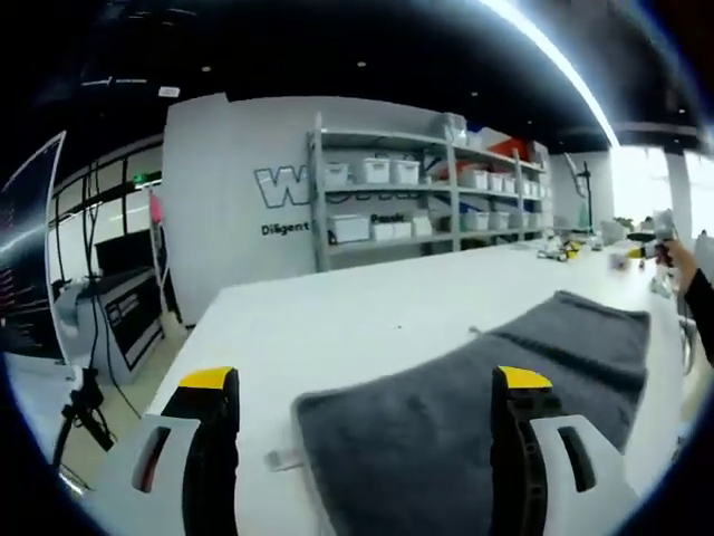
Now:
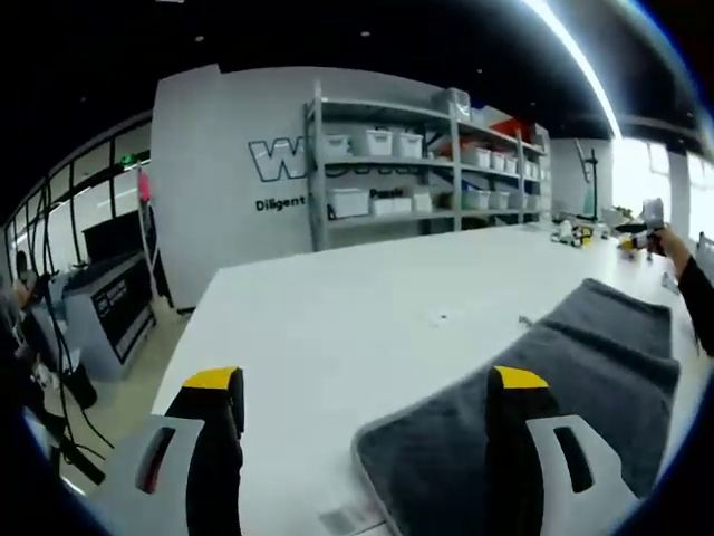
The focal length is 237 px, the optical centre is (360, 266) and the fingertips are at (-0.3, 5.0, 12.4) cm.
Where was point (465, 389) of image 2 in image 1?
[397, 382]
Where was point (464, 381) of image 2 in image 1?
[399, 375]
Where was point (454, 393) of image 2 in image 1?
[387, 384]
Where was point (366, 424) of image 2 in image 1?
[305, 393]
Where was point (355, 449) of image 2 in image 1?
[293, 409]
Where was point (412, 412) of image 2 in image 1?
[346, 392]
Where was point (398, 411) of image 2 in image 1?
[334, 389]
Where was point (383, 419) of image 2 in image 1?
[320, 392]
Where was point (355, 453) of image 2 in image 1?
[293, 412]
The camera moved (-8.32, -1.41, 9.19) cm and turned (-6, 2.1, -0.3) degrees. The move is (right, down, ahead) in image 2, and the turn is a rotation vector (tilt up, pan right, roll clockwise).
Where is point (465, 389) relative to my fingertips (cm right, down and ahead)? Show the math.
Match in image 1: (397, 382)
Lens distortion: too large to triangulate
Depth by eye ≈ 22.4 cm
Right of the camera ≈ 11.9 cm
Down from the camera ≈ 13.9 cm
From the fingertips = (right, down, depth) - fingertips = (11.9, 13.9, 22.4) - (-0.3, 5.0, 12.4) = (12.2, 8.9, 10.0) cm
Between the fingers? no
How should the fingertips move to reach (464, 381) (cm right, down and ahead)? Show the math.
Match in image 1: (399, 375)
Lens distortion: too large to triangulate
Depth by eye ≈ 24.0 cm
Right of the camera ≈ 12.4 cm
Down from the camera ≈ 13.7 cm
From the fingertips = (right, down, depth) - fingertips = (12.4, 13.7, 24.0) - (-0.3, 5.0, 12.4) = (12.7, 8.7, 11.6) cm
Between the fingers? no
